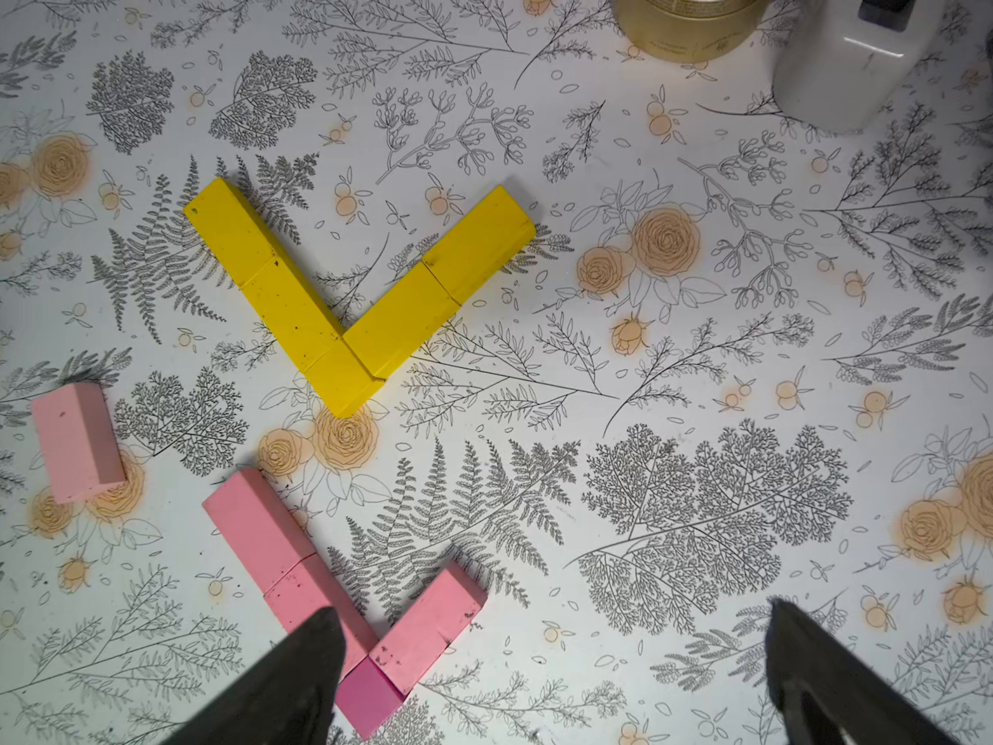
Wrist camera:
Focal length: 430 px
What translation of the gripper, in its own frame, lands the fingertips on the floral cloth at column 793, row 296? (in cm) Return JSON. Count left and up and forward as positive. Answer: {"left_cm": -13.7, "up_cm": 2.0, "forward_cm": 18.0}
